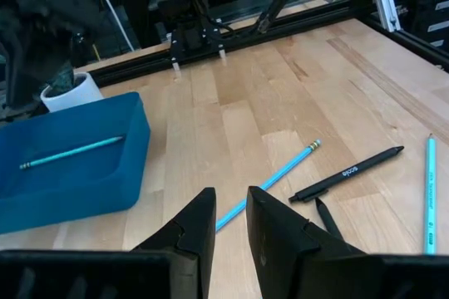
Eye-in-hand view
Question: Which way should the black pen at (347, 174) slide to reach the nearer side edge of the photo, right or left? Format: JSON
Answer: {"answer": "right"}

Question: After a 180-degree roll of the camera about its lens axis, is the black pen at (347, 174) pictured to the left or right of the teal pencil at (272, 178)? Format: JSON
Answer: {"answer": "left"}

Question: From the wrist camera's view, if the gripper slides left, is it moving toward or away from the teal pencil at (272, 178)? Format: JSON
Answer: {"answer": "away from"}

